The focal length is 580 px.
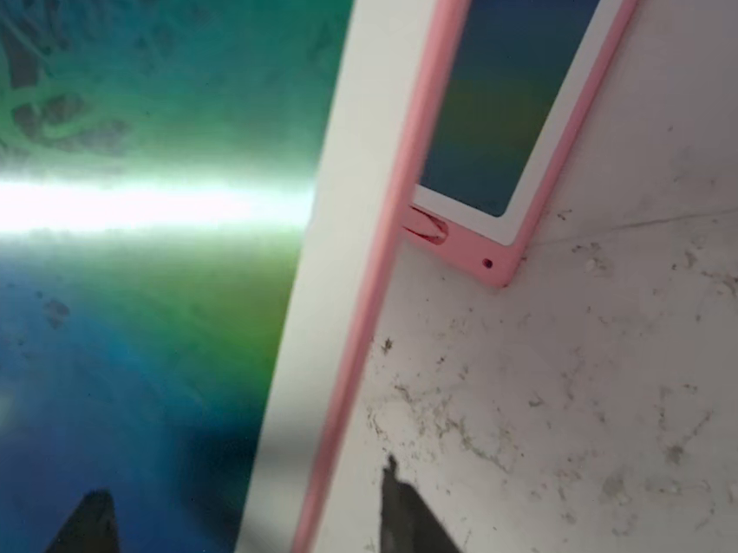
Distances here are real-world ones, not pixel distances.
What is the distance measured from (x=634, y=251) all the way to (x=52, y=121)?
19.5 cm

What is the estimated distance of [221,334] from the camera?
0.094m

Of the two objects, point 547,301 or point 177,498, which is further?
point 547,301

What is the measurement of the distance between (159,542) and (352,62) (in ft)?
0.317

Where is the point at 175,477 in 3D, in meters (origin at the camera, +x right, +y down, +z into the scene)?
(-0.037, 0.035, 0.110)

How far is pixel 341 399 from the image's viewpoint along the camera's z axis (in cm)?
9.0

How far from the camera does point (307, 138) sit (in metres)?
0.074

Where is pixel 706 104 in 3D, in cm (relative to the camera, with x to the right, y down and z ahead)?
(10.8, -5.5, 21.8)

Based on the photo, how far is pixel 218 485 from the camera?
10.5 centimetres

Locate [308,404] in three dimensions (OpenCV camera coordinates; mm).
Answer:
(-10, 18, 92)

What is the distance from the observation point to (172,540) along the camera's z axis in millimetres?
116

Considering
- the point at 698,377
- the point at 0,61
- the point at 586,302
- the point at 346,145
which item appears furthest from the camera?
the point at 586,302

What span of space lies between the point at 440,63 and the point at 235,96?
0.092 ft

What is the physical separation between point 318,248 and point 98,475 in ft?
0.251

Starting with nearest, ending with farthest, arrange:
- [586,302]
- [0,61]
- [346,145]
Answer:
[346,145], [0,61], [586,302]

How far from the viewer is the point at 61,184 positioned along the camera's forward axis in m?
0.097

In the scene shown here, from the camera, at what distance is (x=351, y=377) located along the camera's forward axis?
0.088m

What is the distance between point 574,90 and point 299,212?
201 millimetres

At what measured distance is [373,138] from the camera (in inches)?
2.80

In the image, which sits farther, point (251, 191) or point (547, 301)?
point (547, 301)

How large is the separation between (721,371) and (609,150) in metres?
0.078

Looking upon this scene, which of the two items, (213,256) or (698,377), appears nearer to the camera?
(213,256)

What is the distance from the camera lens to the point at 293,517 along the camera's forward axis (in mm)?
101
